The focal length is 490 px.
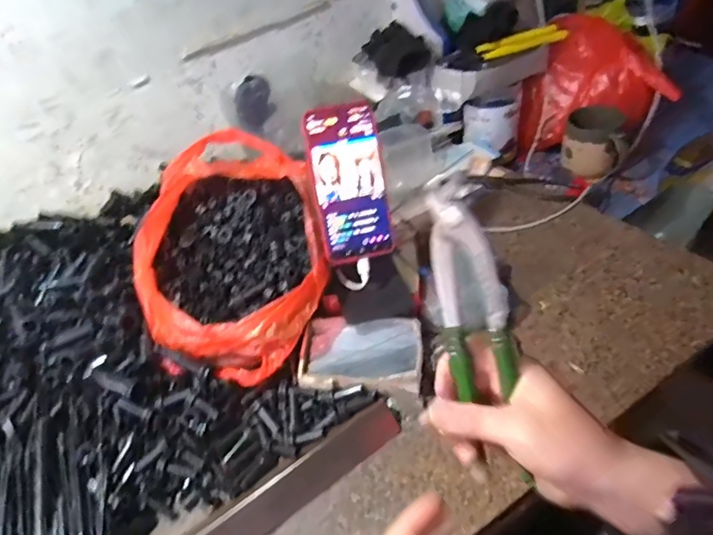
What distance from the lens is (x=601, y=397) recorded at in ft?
1.65

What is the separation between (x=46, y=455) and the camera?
45.4cm

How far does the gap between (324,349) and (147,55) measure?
1.610 feet

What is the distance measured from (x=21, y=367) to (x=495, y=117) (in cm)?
79.3

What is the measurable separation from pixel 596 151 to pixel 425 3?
0.38 meters

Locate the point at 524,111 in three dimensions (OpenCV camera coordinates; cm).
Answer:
(28.8, -27.0, 86.9)

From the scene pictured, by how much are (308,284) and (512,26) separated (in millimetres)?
717

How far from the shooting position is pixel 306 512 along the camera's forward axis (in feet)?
1.46

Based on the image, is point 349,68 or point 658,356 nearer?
point 658,356

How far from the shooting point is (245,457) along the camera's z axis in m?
0.47

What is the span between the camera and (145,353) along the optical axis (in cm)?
51.3

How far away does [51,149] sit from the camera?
676mm

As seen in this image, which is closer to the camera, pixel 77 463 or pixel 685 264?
pixel 77 463

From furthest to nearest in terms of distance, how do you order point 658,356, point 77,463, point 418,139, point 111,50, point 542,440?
point 418,139 > point 111,50 > point 658,356 > point 77,463 > point 542,440

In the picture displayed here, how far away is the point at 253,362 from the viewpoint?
1.695 feet

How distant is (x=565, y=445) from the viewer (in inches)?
11.05

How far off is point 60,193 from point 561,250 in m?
0.72

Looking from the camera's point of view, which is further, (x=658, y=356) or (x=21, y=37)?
(x=21, y=37)

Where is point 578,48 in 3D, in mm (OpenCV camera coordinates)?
(365, -364, 840)

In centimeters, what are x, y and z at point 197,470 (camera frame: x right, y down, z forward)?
(-15.3, 19.5, 45.8)

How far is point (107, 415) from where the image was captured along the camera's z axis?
0.48 m

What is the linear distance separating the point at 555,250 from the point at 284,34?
0.54m

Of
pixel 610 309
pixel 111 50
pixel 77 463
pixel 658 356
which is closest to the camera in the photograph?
pixel 77 463
